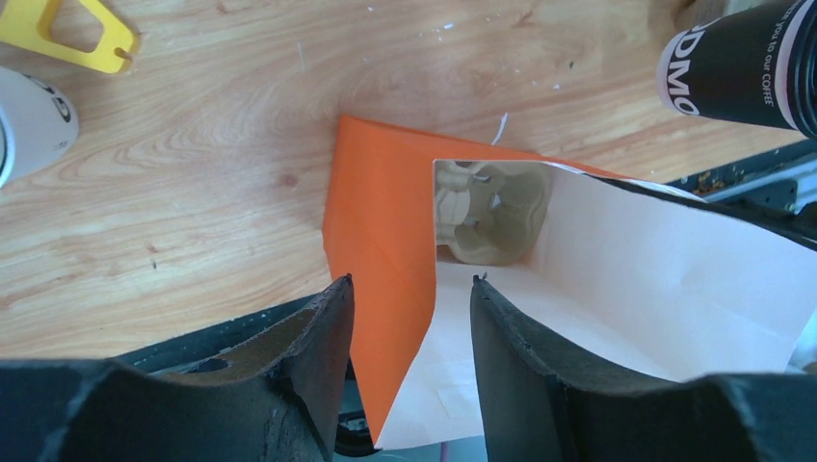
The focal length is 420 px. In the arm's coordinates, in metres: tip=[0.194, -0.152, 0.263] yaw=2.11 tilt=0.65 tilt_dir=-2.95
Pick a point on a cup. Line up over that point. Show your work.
Cup: at (38, 115)
Where the gripper would land: (342, 177)
Gap right in the picture: about -0.192 m
Gap up in the picture: about 0.054 m
Picture right, in the arm's axes = (cos(yaw), sin(yaw)) = (cos(2.11), sin(2.11)) = (-0.513, 0.858)
Picture up, in the arm's axes = (-sin(yaw), cos(yaw)) = (-0.858, -0.513)
Move = gap right * picture right + gap up * picture up = -0.192 * (-0.513, 0.858) + 0.054 * (-0.858, -0.513) = (0.052, -0.192) m
Goal = tip + move = (0.194, -0.152) + (0.052, -0.192) = (0.246, -0.344) m
Length of the move = sqrt(0.052^2 + (-0.192)^2) = 0.199 m
Lined up before moving (within 0.02 m)? 0.199 >= 0.02, so no
